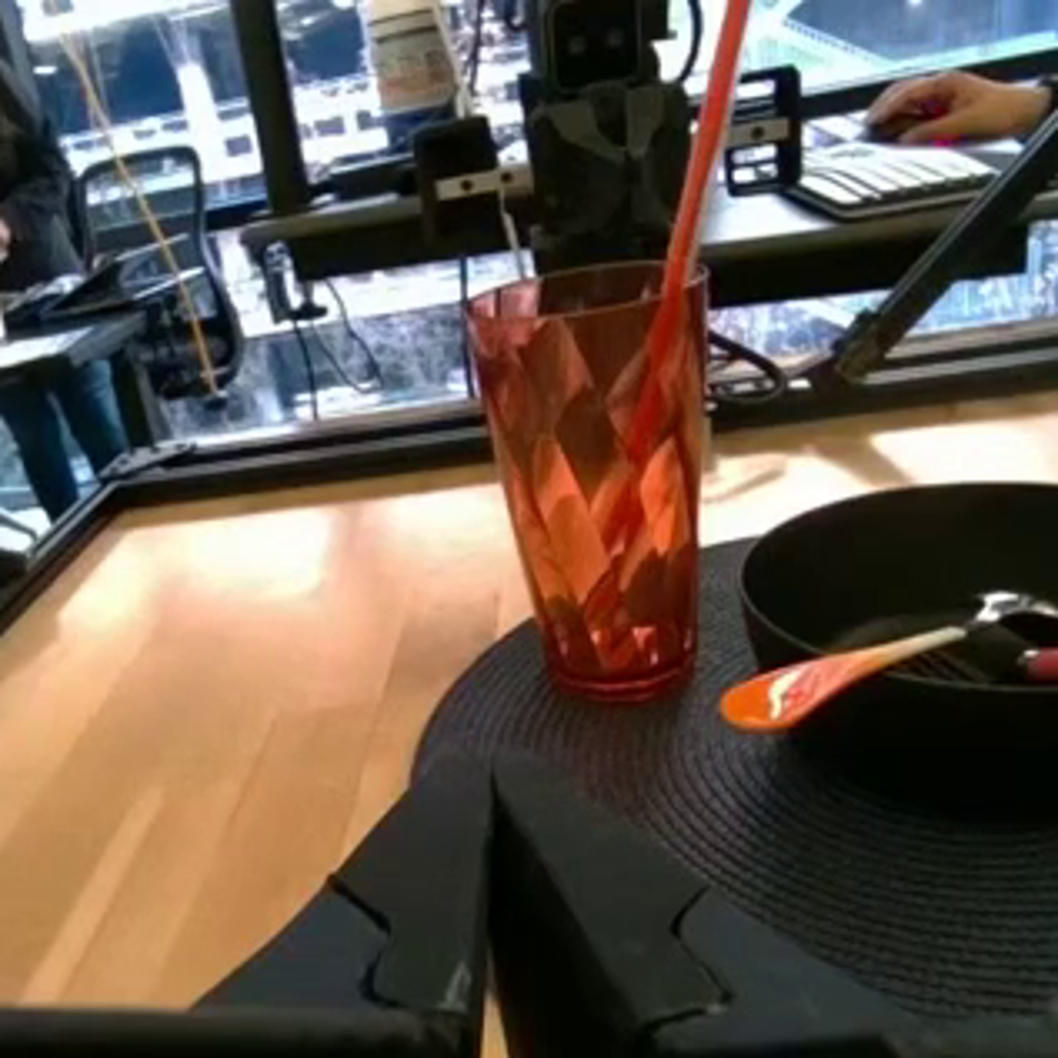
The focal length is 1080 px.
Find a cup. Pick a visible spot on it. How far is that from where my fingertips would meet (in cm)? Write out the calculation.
Where the fingertips would meet: pixel (483, 800), depth ≈ 11.0 cm
Cup: pixel (599, 445), depth ≈ 40.5 cm
Ahead = object depth − fingertip depth = 40.5 − 11.0 = 29.5 cm
Right of the fingertips ≈ 7.1 cm
Down from the fingertips ≈ -8.1 cm
Straight-line distance = √(ahead² + right² + down²) = √(29.5² + 7.1² + (-8.1)²) = 31.4 cm
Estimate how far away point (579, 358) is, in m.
0.387
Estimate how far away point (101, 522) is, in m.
0.807
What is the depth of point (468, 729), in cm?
46.1
